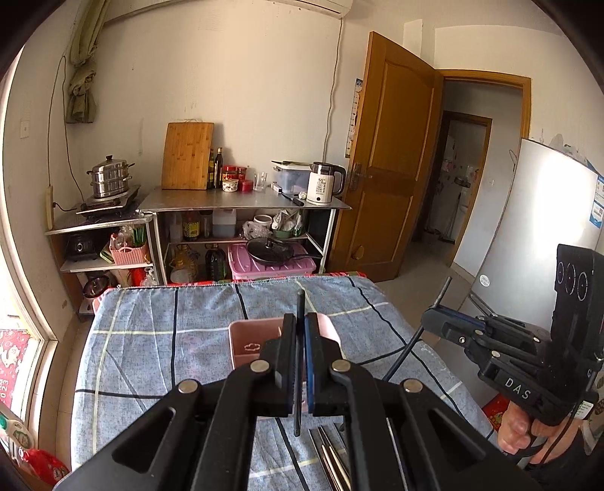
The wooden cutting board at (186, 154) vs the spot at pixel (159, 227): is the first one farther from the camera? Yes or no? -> Yes
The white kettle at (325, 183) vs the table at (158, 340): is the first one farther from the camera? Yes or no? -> Yes
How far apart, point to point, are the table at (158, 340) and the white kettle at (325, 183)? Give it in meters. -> Just about 1.111 meters.
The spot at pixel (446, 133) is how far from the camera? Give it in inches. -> Depth: 95.1 inches.
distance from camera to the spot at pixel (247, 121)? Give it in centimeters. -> Close to 129.8 centimeters.
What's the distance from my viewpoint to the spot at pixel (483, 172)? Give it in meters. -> The depth is 1.935 meters.
